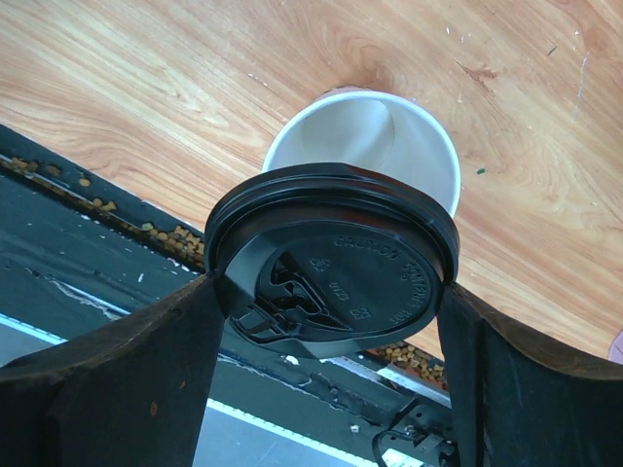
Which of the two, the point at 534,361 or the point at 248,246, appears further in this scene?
the point at 248,246

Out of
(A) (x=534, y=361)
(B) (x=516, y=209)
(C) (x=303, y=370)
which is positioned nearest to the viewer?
(A) (x=534, y=361)

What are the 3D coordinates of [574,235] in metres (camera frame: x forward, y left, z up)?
(0.314, -0.210, -0.002)

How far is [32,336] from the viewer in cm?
36.5

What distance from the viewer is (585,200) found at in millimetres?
300

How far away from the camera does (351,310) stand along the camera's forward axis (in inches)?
5.61

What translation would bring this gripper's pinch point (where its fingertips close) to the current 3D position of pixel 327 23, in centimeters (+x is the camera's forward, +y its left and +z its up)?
(10.2, -0.3, 14.4)

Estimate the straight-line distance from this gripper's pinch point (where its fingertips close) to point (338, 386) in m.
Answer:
0.28

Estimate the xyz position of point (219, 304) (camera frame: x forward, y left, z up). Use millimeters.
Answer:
(140, 30, -23)

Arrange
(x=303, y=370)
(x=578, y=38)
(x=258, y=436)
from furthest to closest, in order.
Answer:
(x=258, y=436) → (x=303, y=370) → (x=578, y=38)

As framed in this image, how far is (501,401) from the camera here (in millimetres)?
79

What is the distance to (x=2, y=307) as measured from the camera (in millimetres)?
350

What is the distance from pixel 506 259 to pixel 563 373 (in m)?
0.29

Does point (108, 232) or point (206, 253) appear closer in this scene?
point (206, 253)

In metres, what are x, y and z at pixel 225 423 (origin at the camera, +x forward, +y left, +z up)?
(0.415, 0.083, -0.185)

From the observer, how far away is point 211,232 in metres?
0.14

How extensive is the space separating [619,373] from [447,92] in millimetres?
242

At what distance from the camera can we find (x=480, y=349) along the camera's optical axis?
93 millimetres

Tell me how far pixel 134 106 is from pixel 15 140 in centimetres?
8.9

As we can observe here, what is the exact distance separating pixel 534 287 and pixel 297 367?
22.0 centimetres

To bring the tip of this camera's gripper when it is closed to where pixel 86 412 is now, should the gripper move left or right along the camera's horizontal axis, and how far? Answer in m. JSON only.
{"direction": "left", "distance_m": 0.044}

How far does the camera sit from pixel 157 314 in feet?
0.35

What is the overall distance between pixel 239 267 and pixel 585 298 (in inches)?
13.26

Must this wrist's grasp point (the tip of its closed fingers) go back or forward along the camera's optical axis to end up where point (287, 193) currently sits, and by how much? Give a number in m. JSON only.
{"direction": "back", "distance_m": 0.026}

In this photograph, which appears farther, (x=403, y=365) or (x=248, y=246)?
(x=403, y=365)

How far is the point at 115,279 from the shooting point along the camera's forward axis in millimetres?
341

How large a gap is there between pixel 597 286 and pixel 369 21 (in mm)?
286
